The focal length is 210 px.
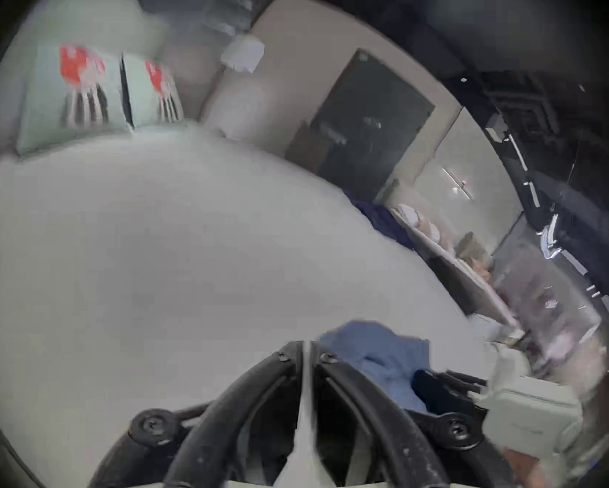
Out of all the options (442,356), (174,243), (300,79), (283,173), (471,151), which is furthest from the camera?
(471,151)

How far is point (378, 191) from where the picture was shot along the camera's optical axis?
311.9cm

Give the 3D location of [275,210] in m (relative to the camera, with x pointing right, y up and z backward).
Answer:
(-0.067, 0.077, -0.479)

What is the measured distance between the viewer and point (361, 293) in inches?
14.36

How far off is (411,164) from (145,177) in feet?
11.311

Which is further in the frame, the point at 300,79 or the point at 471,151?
the point at 471,151

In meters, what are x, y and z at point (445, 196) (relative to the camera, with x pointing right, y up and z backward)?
(2.533, 0.907, -3.169)

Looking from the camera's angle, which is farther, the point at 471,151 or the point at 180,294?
the point at 471,151

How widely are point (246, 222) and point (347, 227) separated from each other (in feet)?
1.259

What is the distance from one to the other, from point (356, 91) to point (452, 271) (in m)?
2.520

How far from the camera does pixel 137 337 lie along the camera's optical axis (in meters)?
0.124

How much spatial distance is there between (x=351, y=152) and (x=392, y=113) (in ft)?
2.900

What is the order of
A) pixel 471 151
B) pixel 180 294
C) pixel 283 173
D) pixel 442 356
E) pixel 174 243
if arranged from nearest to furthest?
pixel 180 294 < pixel 174 243 < pixel 442 356 < pixel 283 173 < pixel 471 151

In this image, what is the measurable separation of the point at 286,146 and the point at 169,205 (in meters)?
2.675

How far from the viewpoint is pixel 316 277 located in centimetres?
33.5

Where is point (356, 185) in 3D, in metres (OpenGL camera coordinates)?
(0.793, 0.905, -3.054)

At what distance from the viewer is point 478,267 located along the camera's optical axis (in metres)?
3.727

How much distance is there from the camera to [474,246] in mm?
3710

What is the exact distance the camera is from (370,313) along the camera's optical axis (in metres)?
0.329

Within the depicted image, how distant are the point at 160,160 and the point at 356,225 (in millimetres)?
653

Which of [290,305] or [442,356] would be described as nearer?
[290,305]

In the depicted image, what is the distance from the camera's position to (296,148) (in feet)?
5.949

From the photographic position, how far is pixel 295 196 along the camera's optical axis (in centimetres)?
65.5
